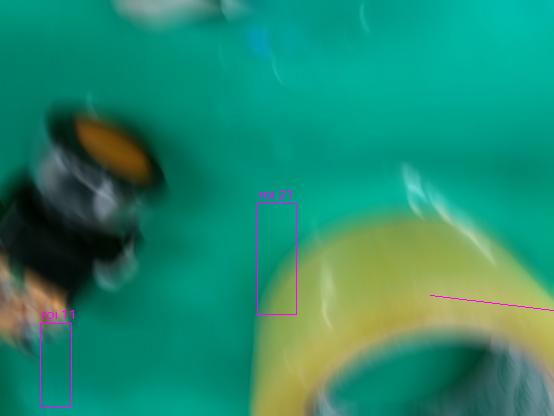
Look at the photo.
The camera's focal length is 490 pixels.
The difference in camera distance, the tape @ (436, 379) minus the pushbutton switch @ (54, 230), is 5.5cm.
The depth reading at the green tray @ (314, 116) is 15.3cm.
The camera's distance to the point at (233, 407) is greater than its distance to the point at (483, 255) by 5.4cm.
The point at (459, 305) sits 12.4cm from the camera.
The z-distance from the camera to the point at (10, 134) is 15.5cm.
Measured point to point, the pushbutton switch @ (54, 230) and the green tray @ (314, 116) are 8.1cm apart.
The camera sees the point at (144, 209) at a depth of 14.1cm.
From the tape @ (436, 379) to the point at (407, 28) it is 13.3cm.
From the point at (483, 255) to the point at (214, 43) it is 9.9cm.
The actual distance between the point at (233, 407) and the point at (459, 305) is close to 11.1cm.
